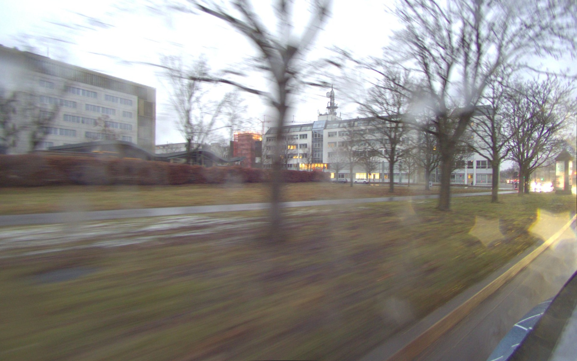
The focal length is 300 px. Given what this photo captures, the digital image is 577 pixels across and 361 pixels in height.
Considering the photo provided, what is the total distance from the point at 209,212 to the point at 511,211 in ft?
41.5

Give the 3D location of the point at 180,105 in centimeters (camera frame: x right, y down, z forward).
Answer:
(-315, -208, 897)

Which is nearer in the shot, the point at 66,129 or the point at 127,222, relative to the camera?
the point at 127,222

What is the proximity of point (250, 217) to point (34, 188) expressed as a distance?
1785 centimetres

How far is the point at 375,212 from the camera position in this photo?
1187 centimetres

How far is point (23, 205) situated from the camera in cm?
1244

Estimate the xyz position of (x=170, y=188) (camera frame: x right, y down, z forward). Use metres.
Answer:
(-9.89, 0.94, 25.83)

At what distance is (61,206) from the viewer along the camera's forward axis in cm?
1174

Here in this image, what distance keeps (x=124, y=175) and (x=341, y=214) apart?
1999 centimetres

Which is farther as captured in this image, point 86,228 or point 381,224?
point 381,224

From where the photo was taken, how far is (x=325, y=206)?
1324 centimetres

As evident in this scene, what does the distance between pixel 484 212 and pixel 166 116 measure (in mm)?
12792

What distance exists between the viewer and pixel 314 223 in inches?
342

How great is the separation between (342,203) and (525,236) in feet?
27.7

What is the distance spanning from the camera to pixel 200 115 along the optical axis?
4503cm

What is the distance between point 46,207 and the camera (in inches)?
426

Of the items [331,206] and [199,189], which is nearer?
[331,206]

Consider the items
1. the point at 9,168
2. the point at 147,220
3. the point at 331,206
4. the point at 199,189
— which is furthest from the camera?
the point at 199,189

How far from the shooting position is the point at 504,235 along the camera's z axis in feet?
24.0

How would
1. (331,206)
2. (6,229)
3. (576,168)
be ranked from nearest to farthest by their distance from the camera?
(6,229)
(331,206)
(576,168)

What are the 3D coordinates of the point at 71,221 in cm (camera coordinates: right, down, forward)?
(-590, 118, 825)

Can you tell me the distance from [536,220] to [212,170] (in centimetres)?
2744

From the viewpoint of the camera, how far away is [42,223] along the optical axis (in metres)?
7.82
